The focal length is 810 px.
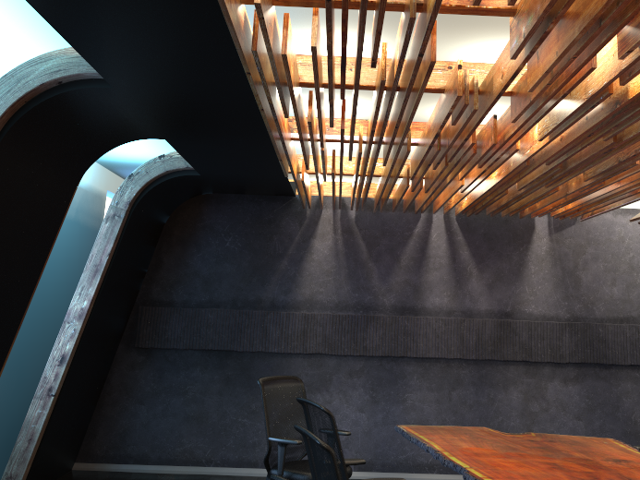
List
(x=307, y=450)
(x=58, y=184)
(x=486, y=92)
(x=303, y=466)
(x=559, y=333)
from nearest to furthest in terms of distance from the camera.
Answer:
(x=307, y=450)
(x=486, y=92)
(x=58, y=184)
(x=303, y=466)
(x=559, y=333)

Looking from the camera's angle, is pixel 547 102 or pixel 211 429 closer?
pixel 547 102

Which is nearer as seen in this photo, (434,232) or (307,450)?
(307,450)

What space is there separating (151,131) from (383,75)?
2.68 metres

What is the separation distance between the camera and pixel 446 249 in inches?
380

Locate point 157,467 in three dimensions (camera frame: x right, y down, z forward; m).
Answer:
(-1.75, 2.42, 9.52)

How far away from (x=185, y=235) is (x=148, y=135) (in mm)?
3499

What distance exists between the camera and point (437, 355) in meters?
9.54

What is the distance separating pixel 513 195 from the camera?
7964mm

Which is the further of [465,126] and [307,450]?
[465,126]

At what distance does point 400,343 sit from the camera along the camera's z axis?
376 inches

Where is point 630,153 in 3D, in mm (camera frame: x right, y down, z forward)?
(2219, -602, 5668)

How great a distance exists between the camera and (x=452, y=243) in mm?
9664

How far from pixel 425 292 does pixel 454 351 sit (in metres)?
0.73

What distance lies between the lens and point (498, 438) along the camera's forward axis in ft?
22.5

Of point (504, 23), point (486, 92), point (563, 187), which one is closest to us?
point (486, 92)

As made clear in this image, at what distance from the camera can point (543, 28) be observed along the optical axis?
3215 millimetres

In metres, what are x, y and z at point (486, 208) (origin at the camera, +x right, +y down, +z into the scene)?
(1.82, -0.34, 8.87)

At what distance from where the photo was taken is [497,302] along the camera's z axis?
960cm

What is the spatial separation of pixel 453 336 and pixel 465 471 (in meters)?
4.17

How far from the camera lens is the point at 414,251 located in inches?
380

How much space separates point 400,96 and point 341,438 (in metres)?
5.65

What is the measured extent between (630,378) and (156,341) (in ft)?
17.7
